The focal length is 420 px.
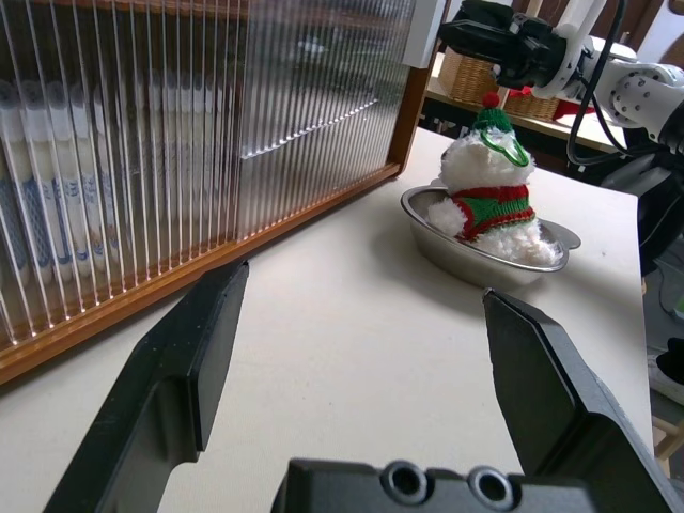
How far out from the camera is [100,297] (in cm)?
21.8

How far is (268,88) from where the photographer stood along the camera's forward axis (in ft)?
0.840

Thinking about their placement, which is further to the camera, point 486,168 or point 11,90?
point 486,168

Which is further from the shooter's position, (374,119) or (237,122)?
(374,119)

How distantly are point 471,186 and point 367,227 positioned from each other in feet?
0.348

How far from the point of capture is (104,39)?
0.549 ft

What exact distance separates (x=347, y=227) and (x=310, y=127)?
11.1 centimetres

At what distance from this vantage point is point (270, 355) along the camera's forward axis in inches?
9.58

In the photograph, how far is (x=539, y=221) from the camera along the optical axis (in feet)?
1.255

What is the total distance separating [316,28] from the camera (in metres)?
0.272

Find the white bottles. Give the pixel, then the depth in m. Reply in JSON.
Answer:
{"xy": [43, 193], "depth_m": 0.173}

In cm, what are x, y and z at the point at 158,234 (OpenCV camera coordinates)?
(-10.2, -1.3, 23.3)

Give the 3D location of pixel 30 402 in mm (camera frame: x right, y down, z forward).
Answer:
(-136, 63, 181)

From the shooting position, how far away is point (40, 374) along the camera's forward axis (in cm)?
19.5

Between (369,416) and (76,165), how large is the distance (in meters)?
0.184

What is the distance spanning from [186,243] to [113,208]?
0.054 metres

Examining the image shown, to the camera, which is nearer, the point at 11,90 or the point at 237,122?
the point at 11,90

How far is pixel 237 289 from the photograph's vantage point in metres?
0.099
